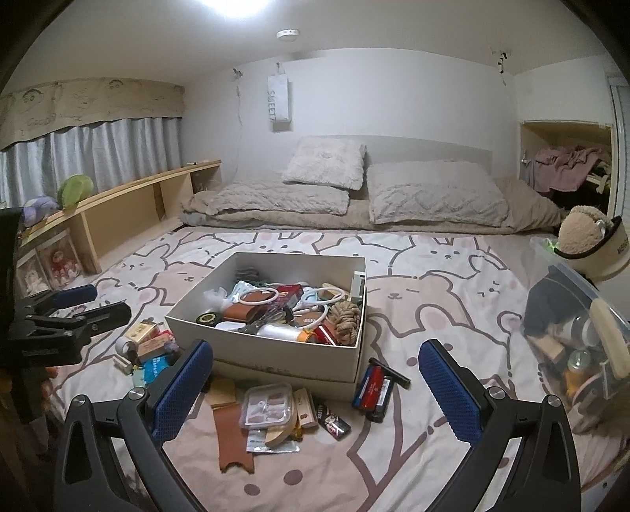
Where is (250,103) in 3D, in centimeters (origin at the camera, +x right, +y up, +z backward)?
(-41.1, 103.2, -119.8)

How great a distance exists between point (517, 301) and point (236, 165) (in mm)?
1605

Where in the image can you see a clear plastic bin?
[575,335]

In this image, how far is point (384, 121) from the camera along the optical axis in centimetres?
114.4

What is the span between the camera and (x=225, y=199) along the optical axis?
3.506 ft

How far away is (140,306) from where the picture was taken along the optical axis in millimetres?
547

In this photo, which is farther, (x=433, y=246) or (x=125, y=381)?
(x=433, y=246)

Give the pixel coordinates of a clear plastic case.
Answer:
[269, 405]

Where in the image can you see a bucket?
[591,240]

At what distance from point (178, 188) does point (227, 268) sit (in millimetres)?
978

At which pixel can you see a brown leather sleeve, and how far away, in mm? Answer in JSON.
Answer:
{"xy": [232, 437], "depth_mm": 257}

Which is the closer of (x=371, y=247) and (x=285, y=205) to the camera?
(x=371, y=247)

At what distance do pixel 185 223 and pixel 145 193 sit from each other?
0.339 meters

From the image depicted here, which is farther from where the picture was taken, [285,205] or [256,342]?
[285,205]

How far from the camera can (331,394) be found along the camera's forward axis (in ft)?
1.059

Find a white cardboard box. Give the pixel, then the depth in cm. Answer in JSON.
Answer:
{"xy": [275, 360], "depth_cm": 31.4}

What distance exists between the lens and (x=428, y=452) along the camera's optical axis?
224mm

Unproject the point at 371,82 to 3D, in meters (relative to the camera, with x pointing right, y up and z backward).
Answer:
(0.304, 1.061, -1.039)

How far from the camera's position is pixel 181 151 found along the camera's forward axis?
1.403m

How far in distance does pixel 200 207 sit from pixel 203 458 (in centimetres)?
114.2

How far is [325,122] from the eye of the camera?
1.208 meters

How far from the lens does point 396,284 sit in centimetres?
61.2
